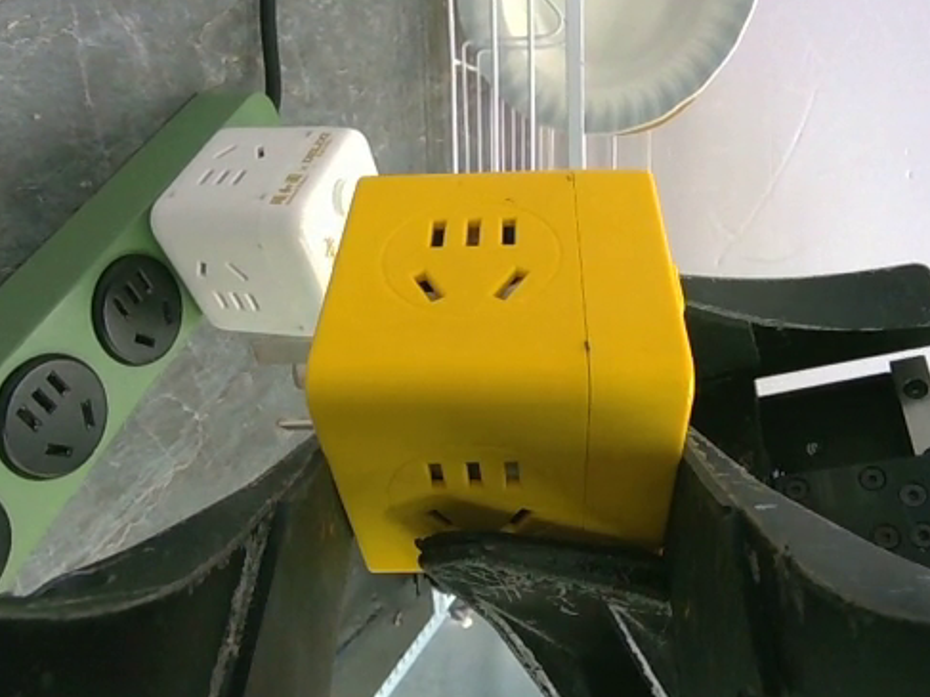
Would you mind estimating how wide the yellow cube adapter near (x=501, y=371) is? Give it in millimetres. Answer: About 57 mm.
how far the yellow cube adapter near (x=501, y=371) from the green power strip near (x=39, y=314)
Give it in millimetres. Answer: About 172 mm.
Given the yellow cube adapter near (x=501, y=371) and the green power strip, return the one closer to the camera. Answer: The yellow cube adapter.
